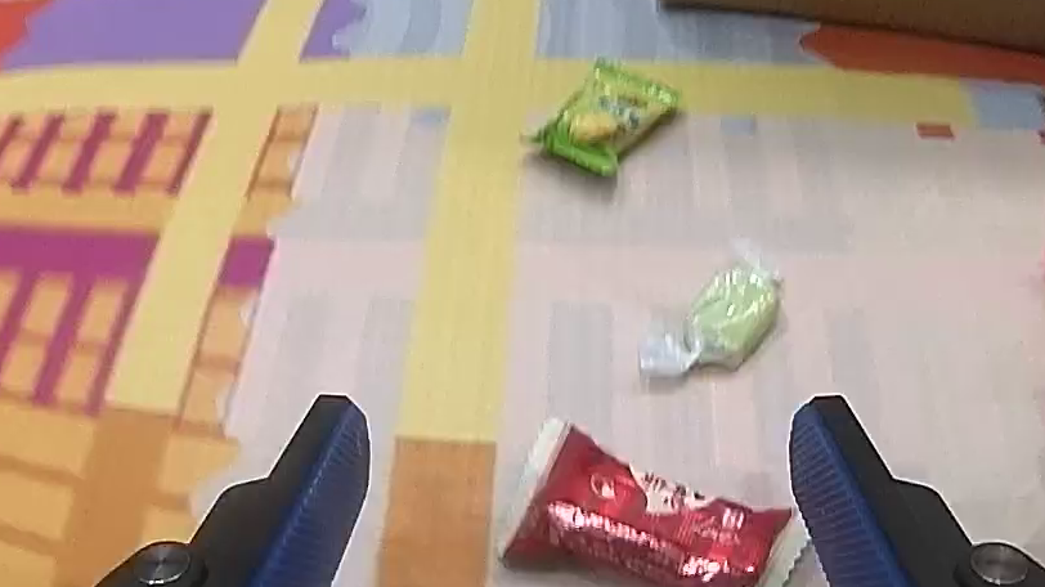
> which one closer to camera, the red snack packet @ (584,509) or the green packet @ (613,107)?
It looks like the red snack packet is nearer.
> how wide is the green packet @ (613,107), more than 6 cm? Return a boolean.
False
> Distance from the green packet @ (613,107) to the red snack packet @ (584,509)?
Straight line: 0.126 m.
